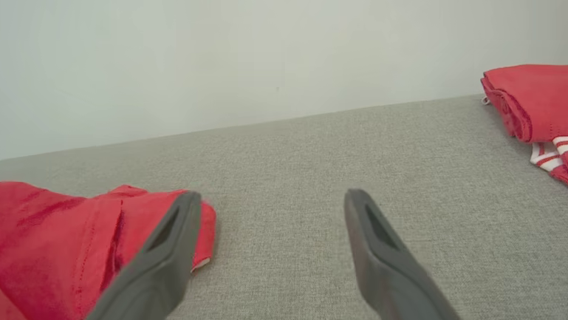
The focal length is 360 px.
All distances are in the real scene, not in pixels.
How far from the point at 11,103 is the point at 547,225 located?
0.852 metres

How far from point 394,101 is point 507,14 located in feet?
0.651

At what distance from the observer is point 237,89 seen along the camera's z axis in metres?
0.638

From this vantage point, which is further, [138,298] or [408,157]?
[408,157]

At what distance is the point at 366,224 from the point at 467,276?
0.454 feet

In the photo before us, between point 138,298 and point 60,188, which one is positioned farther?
point 60,188

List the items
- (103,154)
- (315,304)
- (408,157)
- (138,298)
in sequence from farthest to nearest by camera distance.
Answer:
(103,154) → (408,157) → (315,304) → (138,298)

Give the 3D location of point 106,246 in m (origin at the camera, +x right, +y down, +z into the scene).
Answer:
(-0.102, 0.050, 0.205)

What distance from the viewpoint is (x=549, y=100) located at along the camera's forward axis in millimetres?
287

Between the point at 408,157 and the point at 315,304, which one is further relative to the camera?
the point at 408,157

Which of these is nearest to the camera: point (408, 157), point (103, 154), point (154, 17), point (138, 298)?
point (138, 298)

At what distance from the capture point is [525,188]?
0.821 ft

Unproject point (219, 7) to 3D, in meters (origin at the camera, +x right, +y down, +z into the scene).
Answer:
(-0.100, -0.237, 0.586)

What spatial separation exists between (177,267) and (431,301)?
2.24 inches

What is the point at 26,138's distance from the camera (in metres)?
0.728

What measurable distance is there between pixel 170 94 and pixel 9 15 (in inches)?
11.69

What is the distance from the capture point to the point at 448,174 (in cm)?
28.0

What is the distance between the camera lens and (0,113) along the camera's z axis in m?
0.711

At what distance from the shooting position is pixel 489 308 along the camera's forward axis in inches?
7.00

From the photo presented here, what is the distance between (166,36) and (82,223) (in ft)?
1.528

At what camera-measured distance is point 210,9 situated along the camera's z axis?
1.933 feet

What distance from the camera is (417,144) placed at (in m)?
0.329

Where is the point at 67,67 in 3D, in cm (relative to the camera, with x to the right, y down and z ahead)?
(-38.5, -16.4, 65.6)
